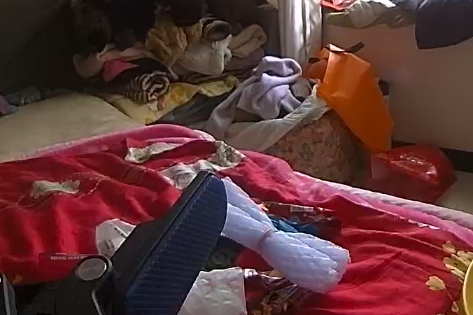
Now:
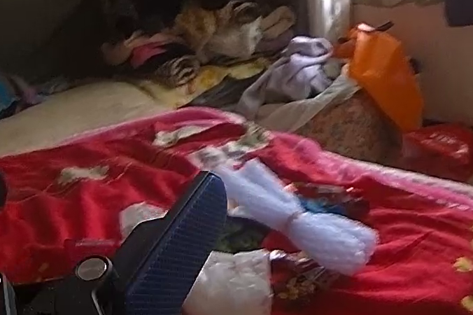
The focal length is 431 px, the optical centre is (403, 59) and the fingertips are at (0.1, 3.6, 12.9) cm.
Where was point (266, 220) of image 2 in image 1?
[240, 238]
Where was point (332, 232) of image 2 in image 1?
[304, 251]
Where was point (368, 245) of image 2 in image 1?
[340, 264]
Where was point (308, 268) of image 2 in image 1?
[281, 286]
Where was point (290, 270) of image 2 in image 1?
[263, 288]
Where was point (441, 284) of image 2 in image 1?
[413, 302]
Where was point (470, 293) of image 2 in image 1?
[442, 311]
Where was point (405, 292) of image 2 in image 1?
[377, 310]
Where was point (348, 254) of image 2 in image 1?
[321, 272]
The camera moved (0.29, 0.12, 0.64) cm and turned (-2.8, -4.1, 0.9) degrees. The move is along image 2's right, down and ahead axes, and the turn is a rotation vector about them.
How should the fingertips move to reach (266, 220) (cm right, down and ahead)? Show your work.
Match in image 1: (240, 238)
Lens distortion: too large to triangulate
Estimated depth ≈ 33.7 cm
Right of the camera ≈ -11.7 cm
Down from the camera ≈ 13.9 cm
From the fingertips = (right, down, depth) - fingertips = (-11.7, 13.9, 33.7) - (0.1, 3.6, 12.9) = (-11.8, 10.3, 20.8) cm
Would closing now pinch that exact spot? no
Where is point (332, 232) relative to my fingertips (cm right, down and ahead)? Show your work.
Match in image 1: (304, 251)
Lens distortion: too large to triangulate
Estimated depth ≈ 31.8 cm
Right of the camera ≈ -5.6 cm
Down from the camera ≈ 13.8 cm
From the fingertips = (right, down, depth) - fingertips = (-5.6, 13.8, 31.8) - (0.1, 3.6, 12.9) = (-5.7, 10.2, 18.9) cm
Would closing now pinch that exact spot? no
